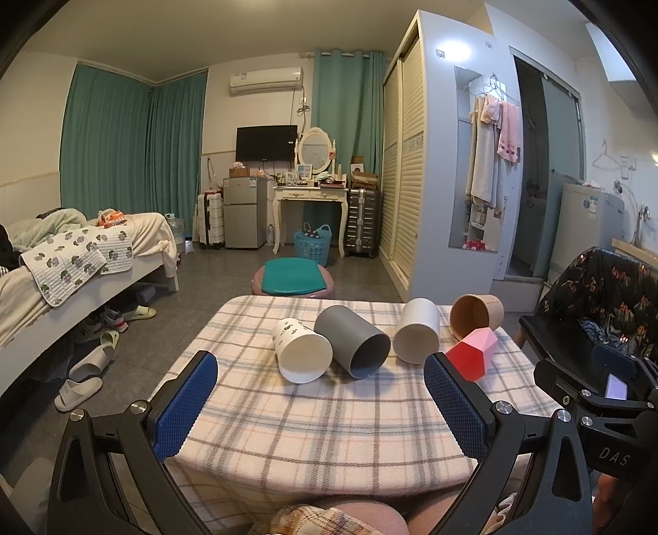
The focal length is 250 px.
(1) Depth to the pink faceted cup at [473, 356], please. Use m.
Solution: roughly 0.281 m
(2) Depth to the plain white cup at [418, 329], please. Use m.
Solution: roughly 0.330 m
(3) Depth to the brown cup at [477, 315], please. Use m.
Solution: roughly 0.436 m
(4) Depth to the green cushion at [294, 278], please. Use m.
Solution: roughly 0.764 m
(5) Depth to the dark grey cup at [352, 342], please. Use m.
Solution: roughly 0.305 m
